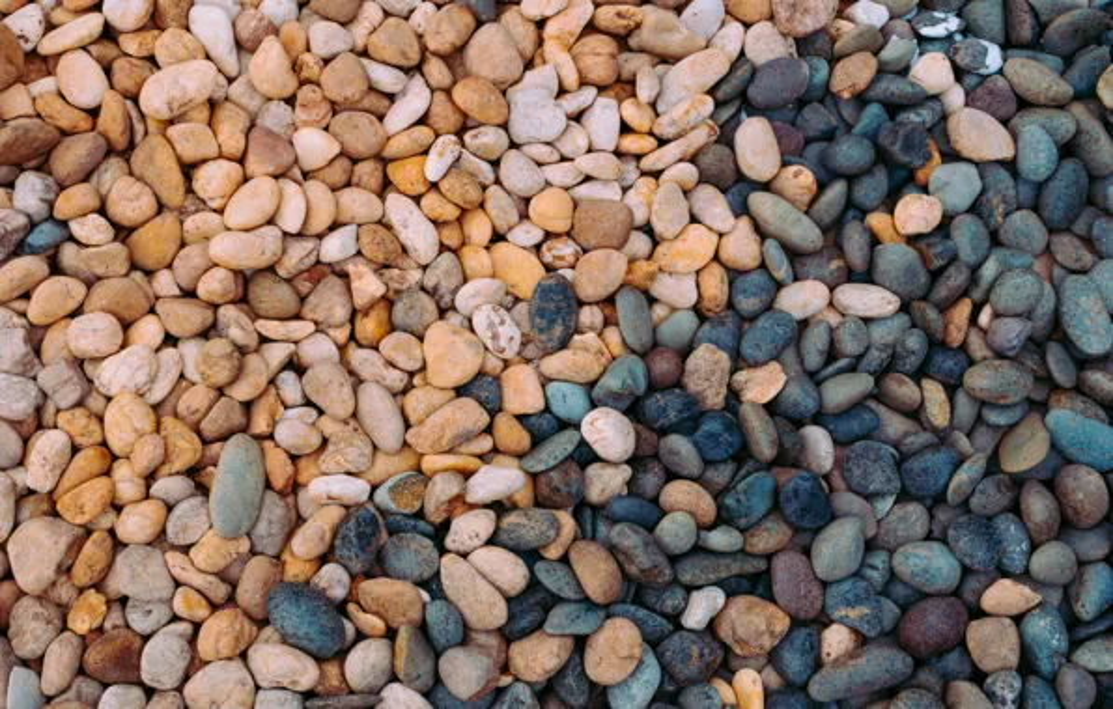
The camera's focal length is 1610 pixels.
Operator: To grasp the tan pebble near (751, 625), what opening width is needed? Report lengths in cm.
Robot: approximately 2.6 cm
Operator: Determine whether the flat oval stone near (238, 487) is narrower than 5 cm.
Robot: yep
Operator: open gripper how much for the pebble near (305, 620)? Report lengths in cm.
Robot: approximately 2.4 cm
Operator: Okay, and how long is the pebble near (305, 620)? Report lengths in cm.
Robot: approximately 3.8 cm
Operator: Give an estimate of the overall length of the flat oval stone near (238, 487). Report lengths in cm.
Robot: approximately 4.4 cm
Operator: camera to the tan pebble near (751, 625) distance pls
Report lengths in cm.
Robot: approximately 69.1 cm
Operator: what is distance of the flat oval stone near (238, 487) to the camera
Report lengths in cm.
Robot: approximately 68.0 cm
